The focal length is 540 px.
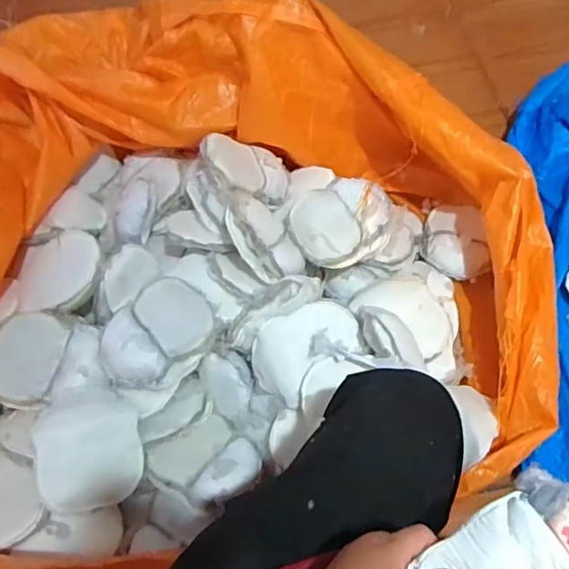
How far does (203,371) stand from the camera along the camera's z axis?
853 millimetres

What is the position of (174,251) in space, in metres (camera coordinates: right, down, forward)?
(-0.207, -0.060, 1.040)

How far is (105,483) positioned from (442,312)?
0.594m

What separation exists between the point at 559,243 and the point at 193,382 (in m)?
0.715

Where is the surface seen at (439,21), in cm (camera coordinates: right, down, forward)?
(40.4, -67.6, 141.0)

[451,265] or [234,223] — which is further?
[451,265]

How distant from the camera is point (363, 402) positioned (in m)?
0.571

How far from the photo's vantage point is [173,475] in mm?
806

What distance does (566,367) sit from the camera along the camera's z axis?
0.917 meters

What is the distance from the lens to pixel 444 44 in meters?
1.372

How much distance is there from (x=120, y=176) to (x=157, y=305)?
0.426 m

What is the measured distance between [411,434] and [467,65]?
1.102 meters

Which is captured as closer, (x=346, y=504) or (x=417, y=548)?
(x=417, y=548)

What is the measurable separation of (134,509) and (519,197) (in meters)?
0.781

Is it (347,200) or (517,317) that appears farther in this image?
(347,200)

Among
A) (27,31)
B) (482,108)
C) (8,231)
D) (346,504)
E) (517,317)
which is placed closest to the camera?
(346,504)

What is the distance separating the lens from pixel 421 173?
3.654ft

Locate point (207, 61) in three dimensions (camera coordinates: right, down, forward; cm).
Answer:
(-12.9, -38.2, 96.5)

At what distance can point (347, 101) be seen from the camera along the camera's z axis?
0.993 meters

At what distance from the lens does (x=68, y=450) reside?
73.4cm

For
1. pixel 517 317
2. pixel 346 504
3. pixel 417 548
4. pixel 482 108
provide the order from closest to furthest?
pixel 417 548 < pixel 346 504 < pixel 517 317 < pixel 482 108

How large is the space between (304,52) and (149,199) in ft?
1.233

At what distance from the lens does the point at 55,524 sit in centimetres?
75.6
